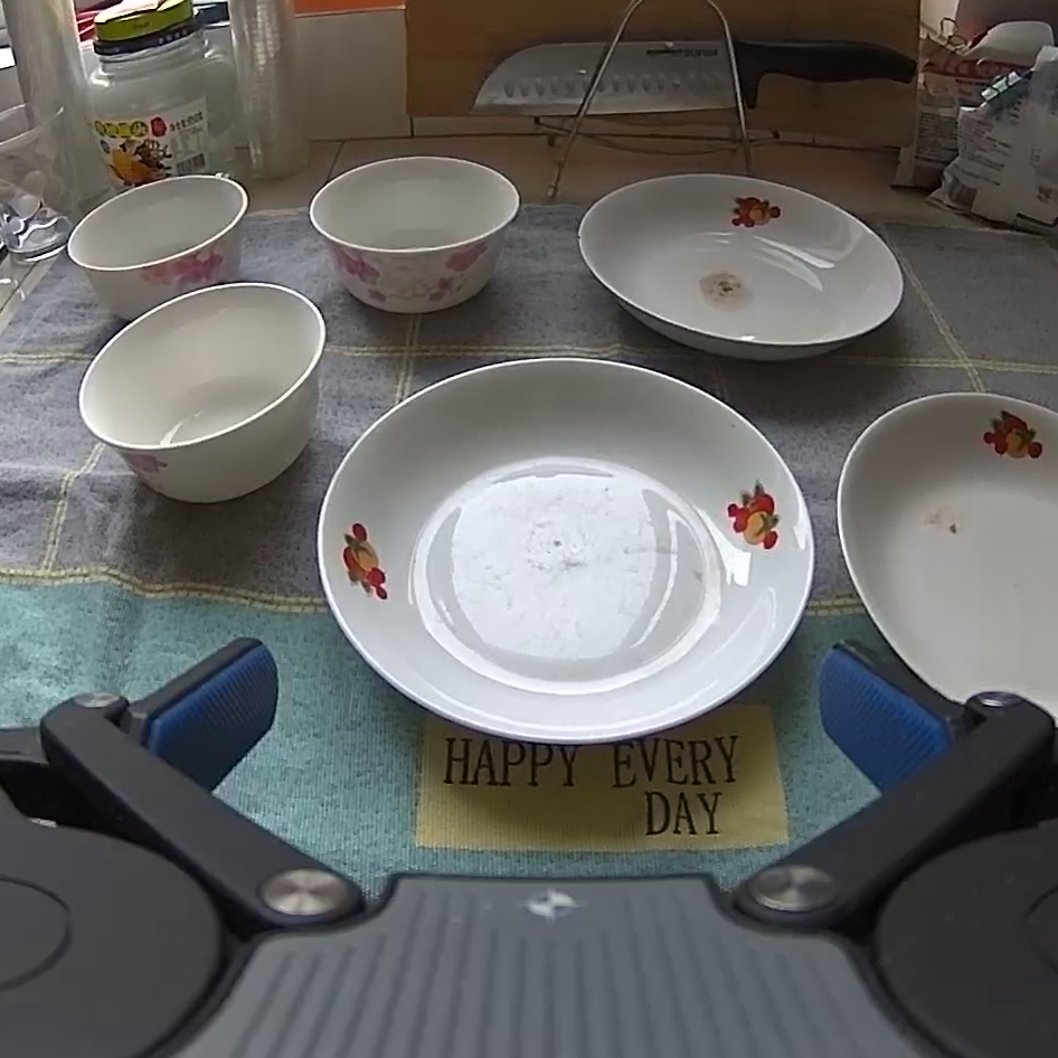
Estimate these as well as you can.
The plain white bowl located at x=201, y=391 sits 14.4 inches from the camera.
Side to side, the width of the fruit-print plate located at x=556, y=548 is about 6.9 inches.
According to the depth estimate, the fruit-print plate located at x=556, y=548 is 12.6 inches from the camera.
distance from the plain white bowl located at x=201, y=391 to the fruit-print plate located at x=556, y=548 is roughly 7.2 inches
